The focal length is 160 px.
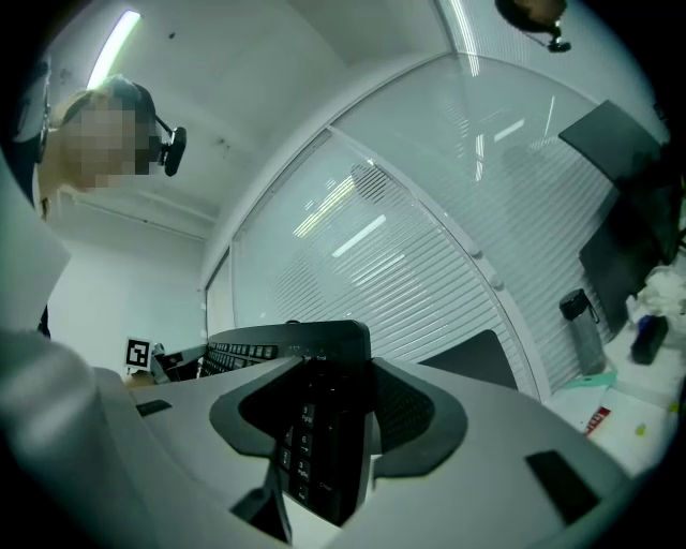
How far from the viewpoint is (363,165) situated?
2.089 ft

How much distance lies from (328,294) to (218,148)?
241.0cm

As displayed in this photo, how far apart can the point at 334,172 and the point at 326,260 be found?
1.585 ft

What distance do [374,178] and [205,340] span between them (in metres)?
2.040

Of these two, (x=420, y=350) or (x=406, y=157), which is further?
(x=406, y=157)

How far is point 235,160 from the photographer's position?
1601mm

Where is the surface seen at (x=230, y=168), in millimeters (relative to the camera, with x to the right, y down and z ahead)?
(-1447, -1443, 1658)

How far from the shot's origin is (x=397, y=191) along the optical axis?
1.691ft

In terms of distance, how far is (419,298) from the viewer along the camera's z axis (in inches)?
16.38

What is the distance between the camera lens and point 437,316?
379mm

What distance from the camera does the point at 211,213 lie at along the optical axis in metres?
1.974

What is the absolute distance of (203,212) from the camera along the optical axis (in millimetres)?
1849

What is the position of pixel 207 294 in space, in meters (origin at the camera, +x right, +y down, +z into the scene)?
(-1.599, 0.199, 1.619)

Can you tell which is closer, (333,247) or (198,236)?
(333,247)

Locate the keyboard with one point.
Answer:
(304, 451)

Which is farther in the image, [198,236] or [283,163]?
[198,236]

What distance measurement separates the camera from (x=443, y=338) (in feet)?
1.178

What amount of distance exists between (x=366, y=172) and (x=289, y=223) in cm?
48.2
